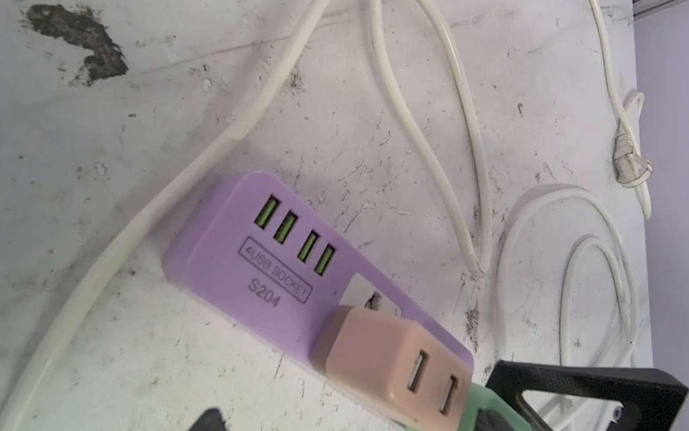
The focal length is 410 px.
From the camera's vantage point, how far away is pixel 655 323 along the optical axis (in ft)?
1.745

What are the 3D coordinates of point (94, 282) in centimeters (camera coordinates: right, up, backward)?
(-8.5, -2.1, -14.3)

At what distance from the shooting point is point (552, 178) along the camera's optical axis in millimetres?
358

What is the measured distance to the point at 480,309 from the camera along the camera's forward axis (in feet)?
0.924

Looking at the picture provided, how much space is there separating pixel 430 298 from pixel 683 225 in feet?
1.543

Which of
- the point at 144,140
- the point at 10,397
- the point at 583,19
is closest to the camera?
the point at 10,397

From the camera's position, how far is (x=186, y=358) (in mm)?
167

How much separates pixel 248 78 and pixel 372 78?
7.8 centimetres

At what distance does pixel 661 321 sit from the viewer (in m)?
0.526

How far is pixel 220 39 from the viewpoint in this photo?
0.182 meters

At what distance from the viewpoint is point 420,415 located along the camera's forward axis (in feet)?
0.455

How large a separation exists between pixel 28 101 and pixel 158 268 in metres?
0.068

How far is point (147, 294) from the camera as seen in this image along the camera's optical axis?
160 mm

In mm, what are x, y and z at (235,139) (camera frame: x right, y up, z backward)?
(-45, 29, -169)

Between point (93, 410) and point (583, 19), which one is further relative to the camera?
point (583, 19)

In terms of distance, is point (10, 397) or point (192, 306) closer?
point (10, 397)

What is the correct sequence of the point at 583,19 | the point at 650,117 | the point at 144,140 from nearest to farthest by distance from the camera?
the point at 144,140 < the point at 583,19 < the point at 650,117

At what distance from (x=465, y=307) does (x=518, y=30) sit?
0.741 feet

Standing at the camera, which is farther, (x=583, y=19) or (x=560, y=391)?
(x=583, y=19)

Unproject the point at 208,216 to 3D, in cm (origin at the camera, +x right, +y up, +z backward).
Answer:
(-4.9, 0.0, -15.0)

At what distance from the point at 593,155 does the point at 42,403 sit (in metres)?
0.466

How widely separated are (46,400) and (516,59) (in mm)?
359

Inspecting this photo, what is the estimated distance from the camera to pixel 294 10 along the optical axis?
0.207 meters
